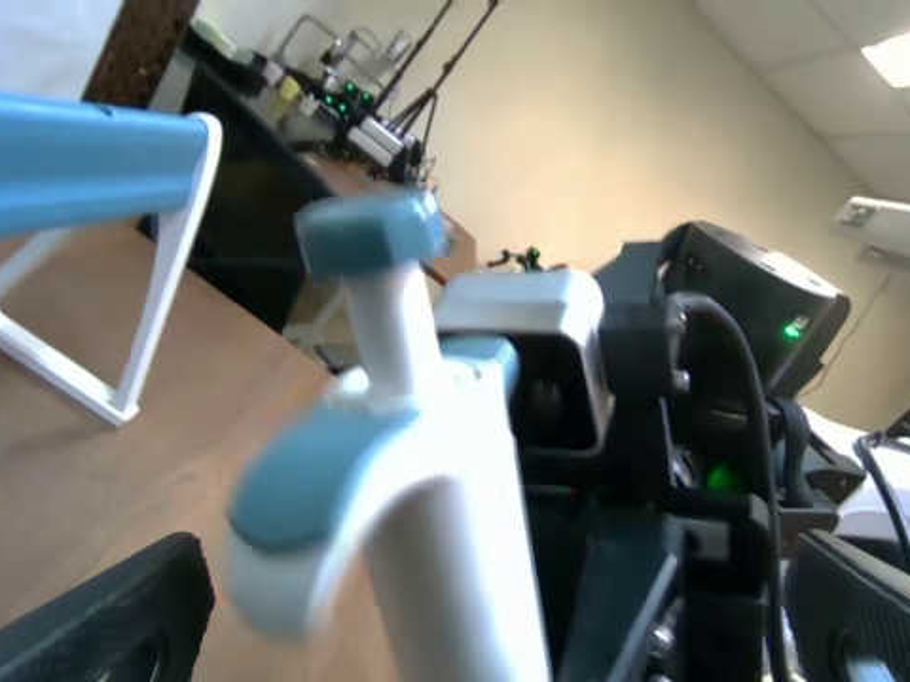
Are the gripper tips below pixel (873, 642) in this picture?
No.
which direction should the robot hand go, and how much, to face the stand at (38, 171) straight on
It needs 0.240 meters to the left and 0.014 meters up.
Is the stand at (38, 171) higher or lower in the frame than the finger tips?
The stand at (38, 171) is higher in the frame.
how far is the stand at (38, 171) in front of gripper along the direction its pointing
0.230 meters or so.
